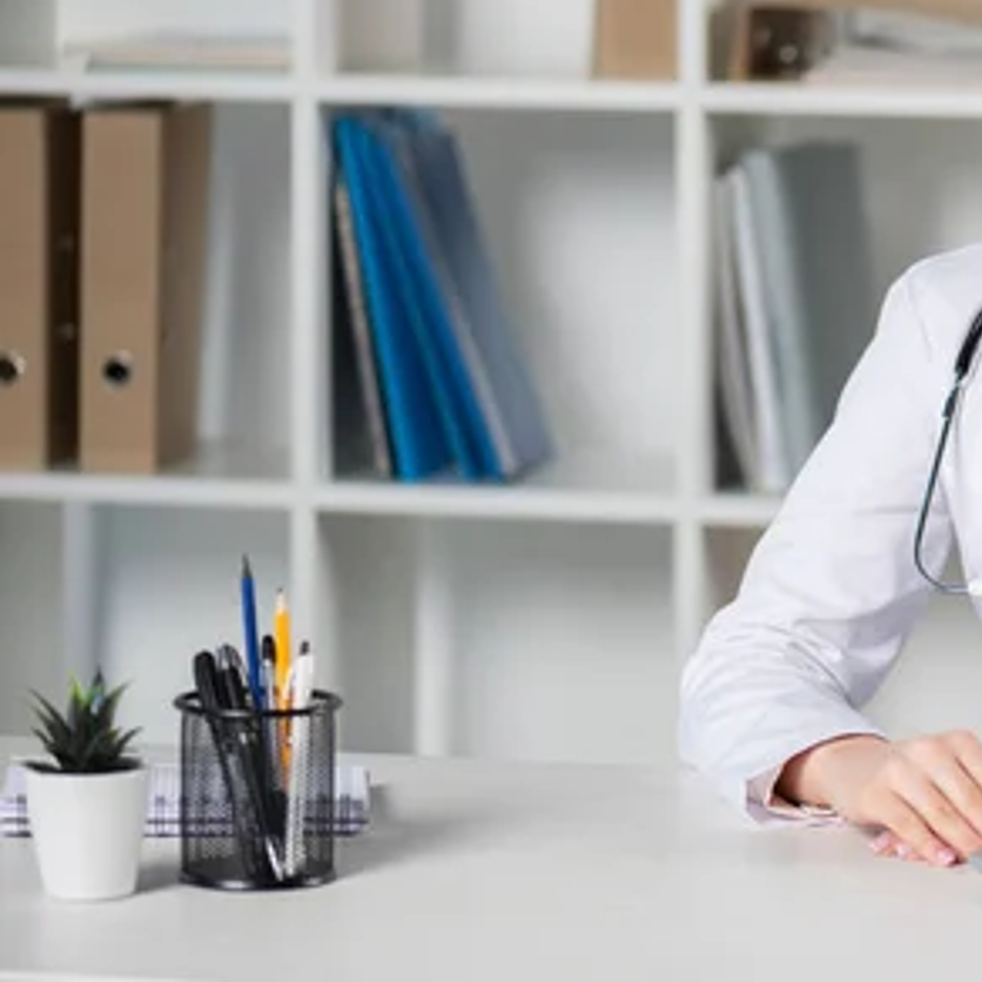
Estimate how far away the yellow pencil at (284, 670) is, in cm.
245.6
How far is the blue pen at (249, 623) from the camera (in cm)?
247.8
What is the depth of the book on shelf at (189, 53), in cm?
382.5
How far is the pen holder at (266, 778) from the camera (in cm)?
242.5
